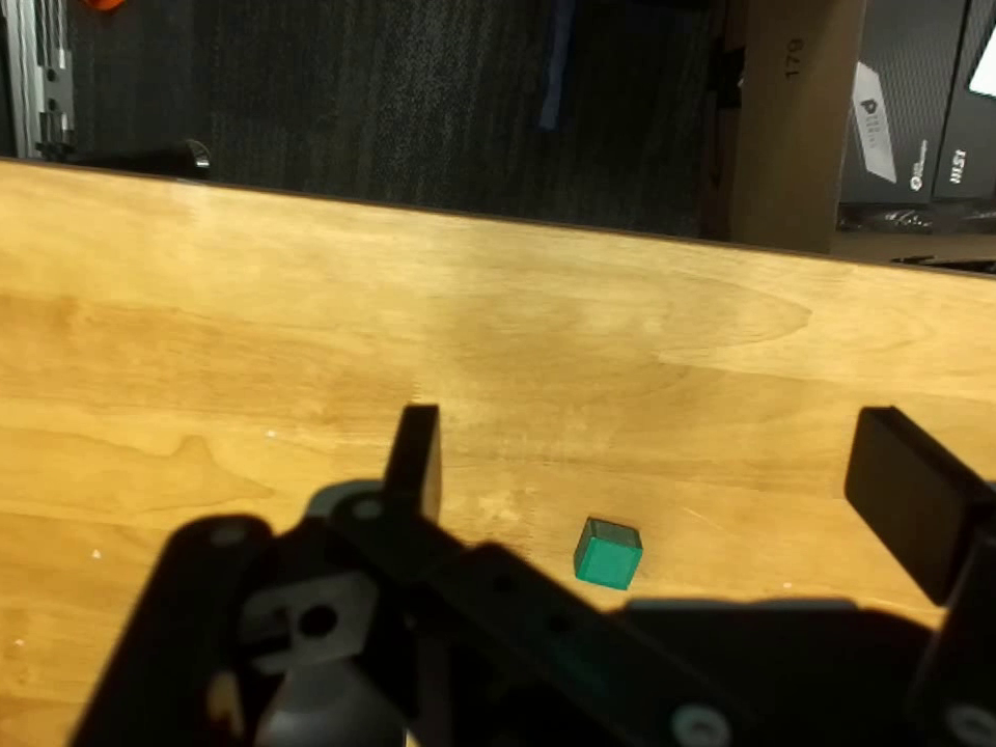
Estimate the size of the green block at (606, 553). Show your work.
True span ≈ 3.9 cm
Edges: (577, 546), (638, 562)
Apparent span = √((638 − 577)² + (562 − 546)²) = 63 px
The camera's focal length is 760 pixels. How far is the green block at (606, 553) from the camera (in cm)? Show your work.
Depth = focal length × true span ÷ apparent span = 760 × 3.9 ÷ 63 = 47.0 cm
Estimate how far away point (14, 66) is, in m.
1.037
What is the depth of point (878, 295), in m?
0.443
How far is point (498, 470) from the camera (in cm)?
48.8
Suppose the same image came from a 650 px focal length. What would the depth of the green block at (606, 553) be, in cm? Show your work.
Depth = focal length × true span ÷ apparent span = 650 × 3.9 ÷ 63 = 40.2 cm
